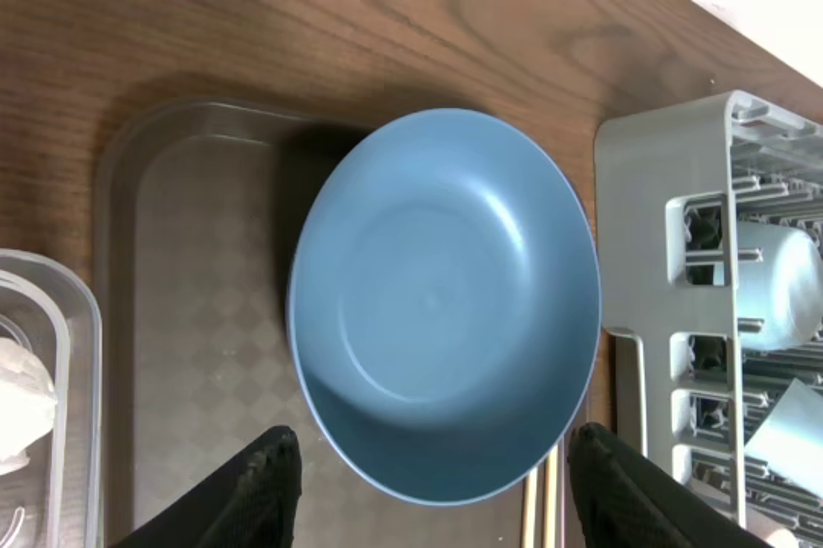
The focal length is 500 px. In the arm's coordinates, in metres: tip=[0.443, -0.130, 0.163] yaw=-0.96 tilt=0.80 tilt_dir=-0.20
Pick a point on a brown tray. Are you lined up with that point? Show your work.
Brown tray: at (217, 166)
Spot straight below the gripper: (219, 362)
Gap right in the image ≈ -0.005 m
Gap up in the image ≈ 0.091 m
Image right, in the arm's axes = (cos(yaw), sin(yaw)) = (cos(-0.96), sin(-0.96)) = (0.574, -0.819)
Image up, in the arm's axes = (-sin(yaw), cos(yaw)) = (0.819, 0.574)
Move = gap right × image right + gap up × image up = -0.005 × (0.574, -0.819) + 0.091 × (0.819, 0.574) = (0.072, 0.056) m
New position = tip + move = (0.443, -0.130) + (0.072, 0.056) = (0.515, -0.074) m
Length of the move = √(0.072² + 0.056²) = 0.091 m
Lined up (within 0.02 m)? 0.091 ≥ 0.02, so no
